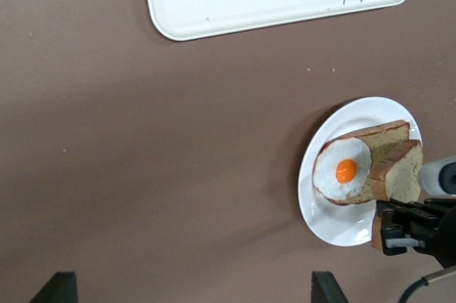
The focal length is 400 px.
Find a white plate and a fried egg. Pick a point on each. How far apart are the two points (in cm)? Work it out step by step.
White plate: at (341, 225), depth ≈ 58.7 cm
Fried egg: at (341, 171), depth ≈ 55.4 cm
Difference in the image plane ≈ 8.5 cm
Depth difference = 58.7 - 55.4 = 3.3 cm
Distance = sqrt(difference in the image plane^2 + depth difference^2) = sqrt(8.5^2 + 3.3^2) = 9.1 cm
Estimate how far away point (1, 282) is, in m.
0.434
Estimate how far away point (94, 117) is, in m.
0.436
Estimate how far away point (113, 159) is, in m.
0.454
